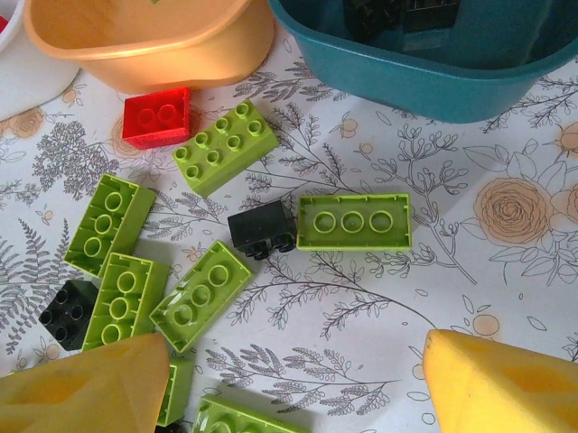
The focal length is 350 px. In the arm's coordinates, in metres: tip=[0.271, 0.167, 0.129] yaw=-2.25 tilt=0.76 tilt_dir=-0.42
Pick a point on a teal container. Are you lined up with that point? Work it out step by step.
Teal container: pixel (461, 74)
Where the gripper would land if lowered straight down: (342, 333)
Offset right in the picture ≈ 0.064 m
Offset up in the picture ≈ 0.108 m
Picture right, in the arm's axes = (cos(yaw), sin(yaw)) = (cos(-2.25), sin(-2.25)) = (-0.628, -0.778)
Picture up, in the arm's axes = (-sin(yaw), cos(yaw)) = (0.778, -0.628)
Move = offset right × picture right + offset up × picture up = 0.064 × (-0.628, -0.778) + 0.108 × (0.778, -0.628) = (0.044, -0.118) m
Goal = tip + move = (0.271, 0.167) + (0.044, -0.118) = (0.315, 0.049) m
Distance to move = √(0.044² + (-0.118)²) = 0.126 m
Lined up (within 0.02 m)? 0.126 ≥ 0.02, so no
